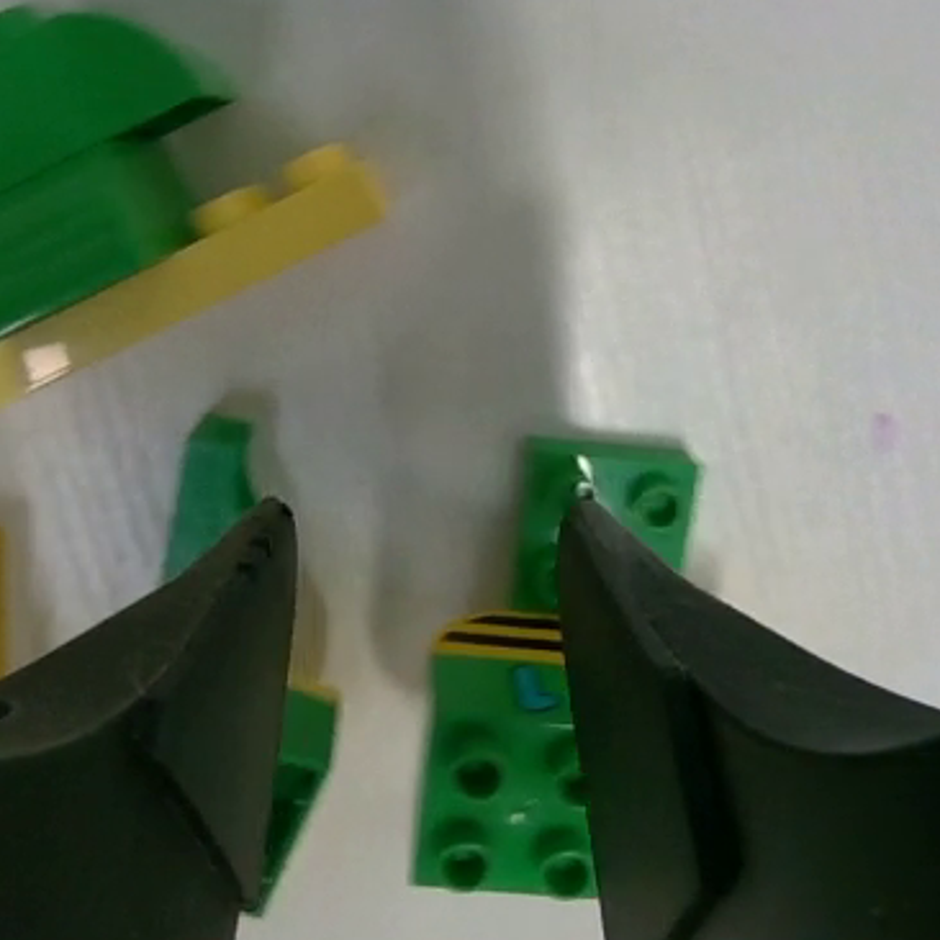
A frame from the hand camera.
### Taking x as the pixel column, increasing rightward, which object would argmax over x return: the green lego near (x=504, y=787) or the green brick near (x=57, y=86)?
the green lego

### Suppose I flip the picture like a mirror. Where does the green lego near (x=504, y=787) land relative to the green brick near (x=57, y=86): left or right?
left

